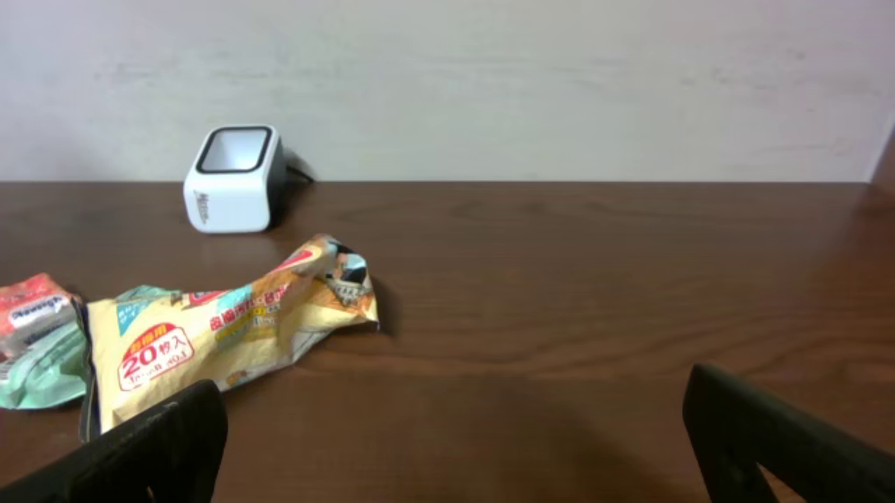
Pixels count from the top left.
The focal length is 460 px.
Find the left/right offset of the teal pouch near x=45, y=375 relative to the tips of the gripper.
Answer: Maybe 0.251 m left.
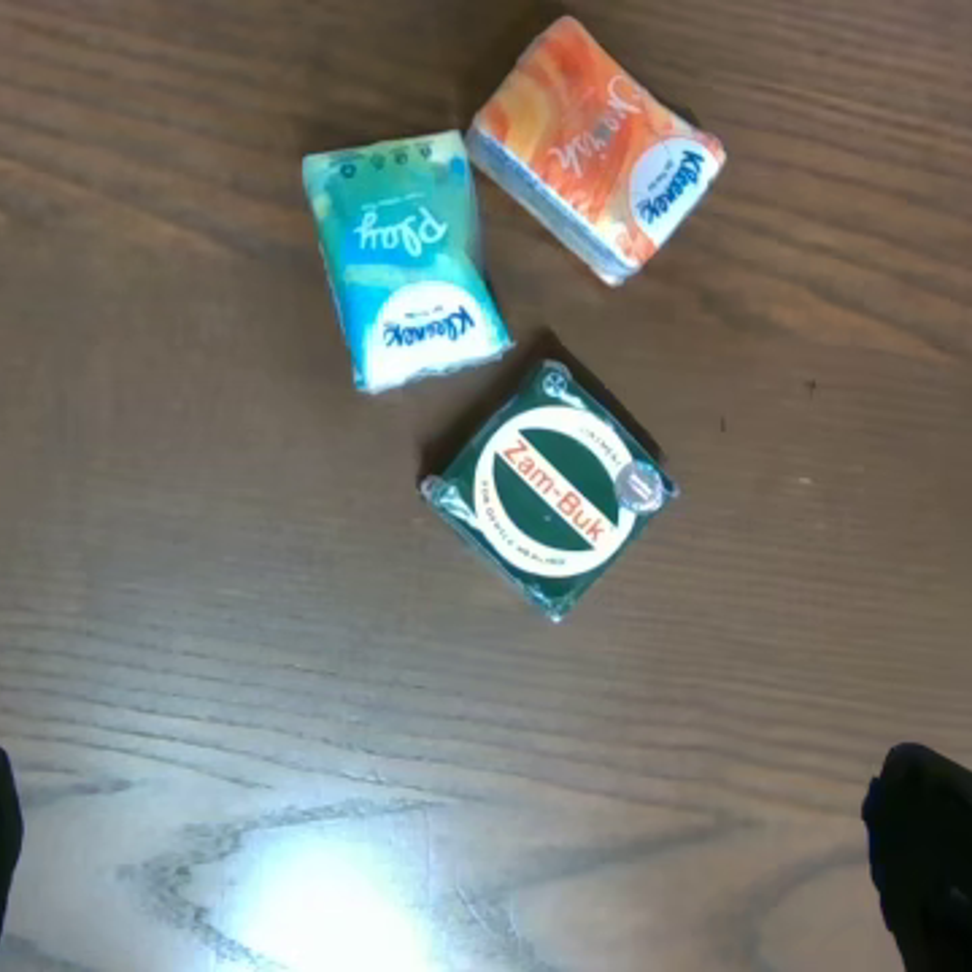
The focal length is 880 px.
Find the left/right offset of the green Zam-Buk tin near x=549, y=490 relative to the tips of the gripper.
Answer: Maybe 0.036 m right.
